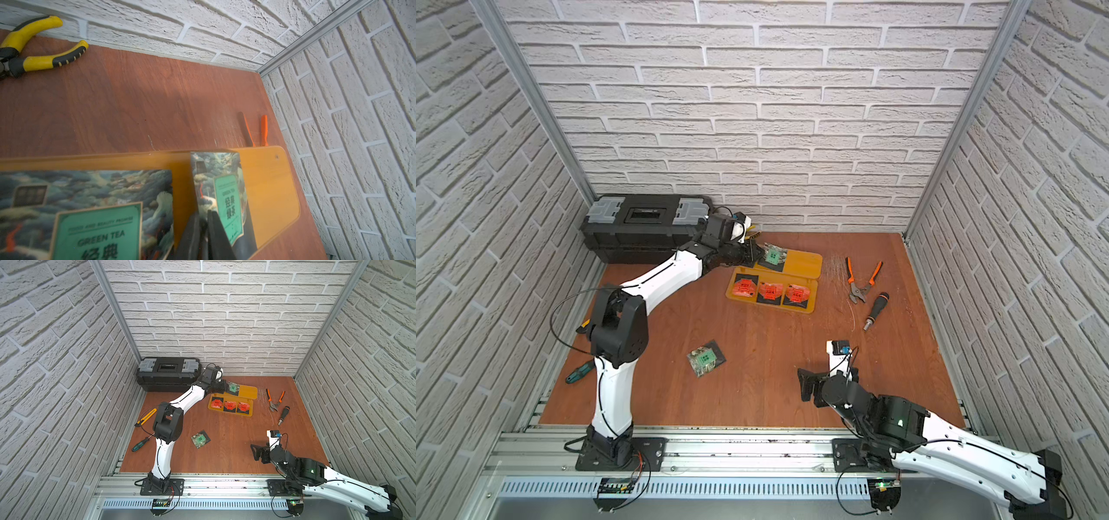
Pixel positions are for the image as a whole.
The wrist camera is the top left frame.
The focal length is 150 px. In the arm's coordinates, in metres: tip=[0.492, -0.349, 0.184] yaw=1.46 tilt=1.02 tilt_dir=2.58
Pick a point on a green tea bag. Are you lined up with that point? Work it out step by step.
Green tea bag: at (222, 193)
Spot straight below the gripper: (190, 214)
Error right in the image ~ 0.014 m
Error up in the image ~ 0.014 m
Image right, in the arm's axes = (cos(yaw), sin(yaw)) = (cos(1.46), sin(1.46)) = (0.111, 0.994)
Image up, in the arm's axes = (-sin(yaw), cos(yaw)) = (-0.994, 0.111)
Move = error right * image right + error up * image up = 0.014 * (0.111, 0.994) + 0.014 * (-0.994, 0.111) = (-0.012, 0.015) m
Target = tip + move = (0.492, -0.349) + (-0.012, 0.015) = (0.480, -0.334) m
Distance to move = sqrt((-0.012)**2 + 0.015**2) = 0.019 m
Lined up (within 0.02 m)? 0.019 < 0.02, so yes
